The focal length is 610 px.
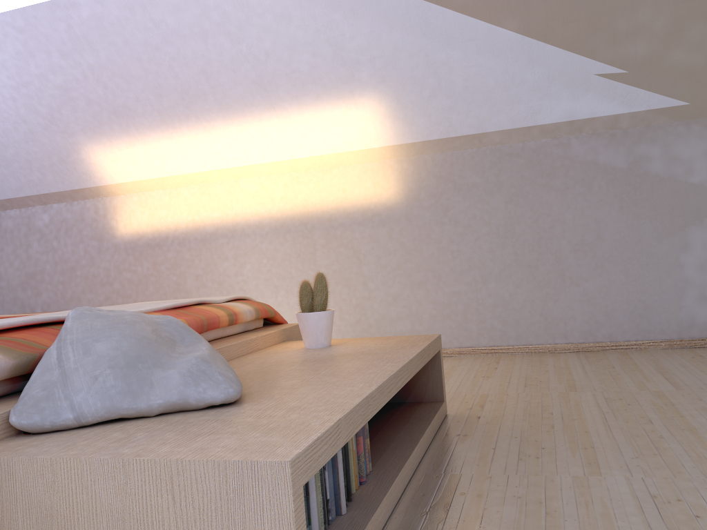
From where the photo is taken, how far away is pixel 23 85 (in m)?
3.84

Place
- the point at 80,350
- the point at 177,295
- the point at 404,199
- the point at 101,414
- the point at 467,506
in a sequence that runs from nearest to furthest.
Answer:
the point at 101,414 → the point at 80,350 → the point at 467,506 → the point at 404,199 → the point at 177,295

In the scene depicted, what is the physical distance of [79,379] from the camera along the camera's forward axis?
127 cm

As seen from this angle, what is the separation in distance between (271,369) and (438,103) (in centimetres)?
221

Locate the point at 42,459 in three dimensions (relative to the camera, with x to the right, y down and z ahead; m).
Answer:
(-0.53, 0.33, 1.04)

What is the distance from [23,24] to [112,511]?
3.46 meters

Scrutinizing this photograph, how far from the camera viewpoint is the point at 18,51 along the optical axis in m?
3.67

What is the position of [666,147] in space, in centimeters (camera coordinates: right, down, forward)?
(172, -65, 336)

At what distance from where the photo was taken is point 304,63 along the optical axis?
11.3ft

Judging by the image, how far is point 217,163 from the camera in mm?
4040

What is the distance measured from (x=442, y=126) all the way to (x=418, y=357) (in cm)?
205

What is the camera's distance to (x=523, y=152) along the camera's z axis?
358 cm

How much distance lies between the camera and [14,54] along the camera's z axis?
12.1 feet

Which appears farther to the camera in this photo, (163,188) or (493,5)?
(163,188)

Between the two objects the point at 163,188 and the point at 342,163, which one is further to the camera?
the point at 163,188

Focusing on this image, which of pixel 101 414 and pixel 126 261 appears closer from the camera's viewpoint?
pixel 101 414

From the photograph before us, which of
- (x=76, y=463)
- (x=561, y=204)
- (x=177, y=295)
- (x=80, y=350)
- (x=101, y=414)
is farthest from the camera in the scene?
(x=177, y=295)

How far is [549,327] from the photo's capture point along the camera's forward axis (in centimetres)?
356

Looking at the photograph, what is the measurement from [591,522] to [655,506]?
170 millimetres

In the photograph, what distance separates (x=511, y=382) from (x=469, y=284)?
3.18ft

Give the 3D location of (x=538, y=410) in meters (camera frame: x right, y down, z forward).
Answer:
(0.69, 0.54, 2.28)

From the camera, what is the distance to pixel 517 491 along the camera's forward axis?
4.97 feet

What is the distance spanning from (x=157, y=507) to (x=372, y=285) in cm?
293
